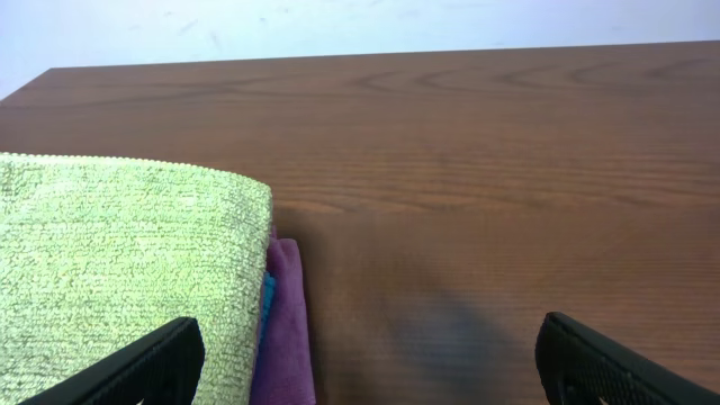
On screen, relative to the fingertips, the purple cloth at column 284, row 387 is lower.
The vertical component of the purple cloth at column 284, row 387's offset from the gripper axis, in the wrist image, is 11 centimetres down.
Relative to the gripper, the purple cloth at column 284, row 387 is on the left.
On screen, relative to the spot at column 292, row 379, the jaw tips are higher.
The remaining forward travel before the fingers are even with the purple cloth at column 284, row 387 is 6 centimetres.
